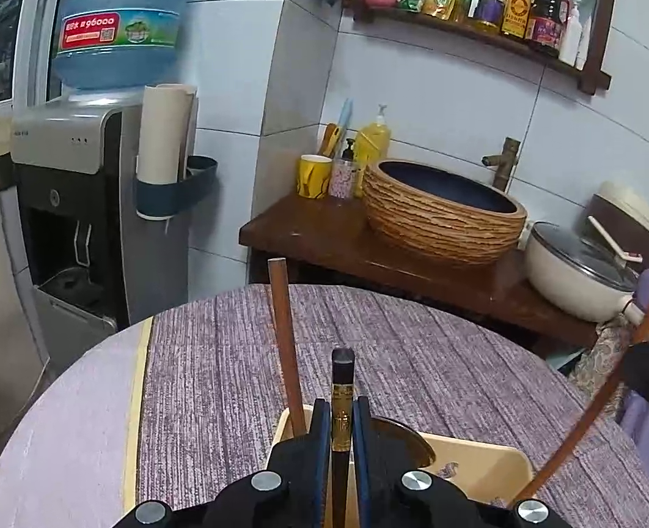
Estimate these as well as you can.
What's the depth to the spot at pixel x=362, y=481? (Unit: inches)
I'd estimate 2.9 in.

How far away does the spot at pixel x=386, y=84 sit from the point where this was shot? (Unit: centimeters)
I'd say 97.4 cm.

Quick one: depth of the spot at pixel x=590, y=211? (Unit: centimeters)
The spot at pixel x=590, y=211 sits about 82.9 cm away.

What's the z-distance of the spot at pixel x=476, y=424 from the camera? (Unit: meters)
The spot at pixel x=476, y=424 sits about 0.379 m away.

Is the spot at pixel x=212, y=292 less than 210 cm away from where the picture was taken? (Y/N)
Y

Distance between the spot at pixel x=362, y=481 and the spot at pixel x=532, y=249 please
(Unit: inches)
My estimate is 30.1 in.

